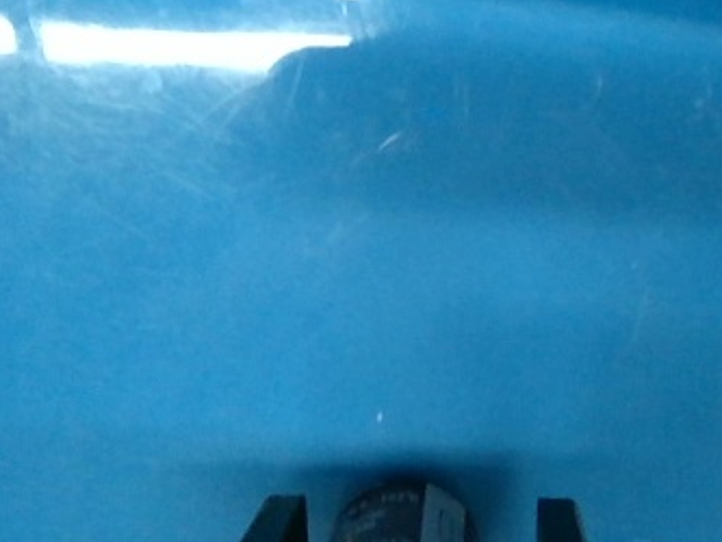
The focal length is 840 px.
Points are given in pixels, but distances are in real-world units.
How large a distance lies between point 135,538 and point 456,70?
11.3 cm

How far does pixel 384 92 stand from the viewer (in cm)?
15.1

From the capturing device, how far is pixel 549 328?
0.158m

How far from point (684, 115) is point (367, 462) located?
0.090 metres

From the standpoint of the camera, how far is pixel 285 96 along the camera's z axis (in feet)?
0.503

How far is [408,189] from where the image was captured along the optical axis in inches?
6.09

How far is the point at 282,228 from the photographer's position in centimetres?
15.9

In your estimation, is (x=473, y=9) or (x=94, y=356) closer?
(x=473, y=9)

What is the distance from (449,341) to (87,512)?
81 millimetres

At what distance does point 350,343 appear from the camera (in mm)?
163

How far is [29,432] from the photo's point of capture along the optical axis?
6.86 inches

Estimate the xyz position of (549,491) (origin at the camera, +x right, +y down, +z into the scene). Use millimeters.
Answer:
(38, 44, 165)

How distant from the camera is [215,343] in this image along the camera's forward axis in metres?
0.166

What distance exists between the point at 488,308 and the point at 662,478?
0.050 m

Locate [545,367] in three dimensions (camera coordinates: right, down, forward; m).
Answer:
(0.036, 0.019, 0.160)

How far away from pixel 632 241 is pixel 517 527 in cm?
6.2

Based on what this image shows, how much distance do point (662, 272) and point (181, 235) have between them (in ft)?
0.296

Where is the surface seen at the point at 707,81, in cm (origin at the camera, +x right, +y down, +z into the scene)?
(6.2, -3.4, 14.4)

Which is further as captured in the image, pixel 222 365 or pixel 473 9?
pixel 222 365

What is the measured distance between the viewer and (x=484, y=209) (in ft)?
0.505
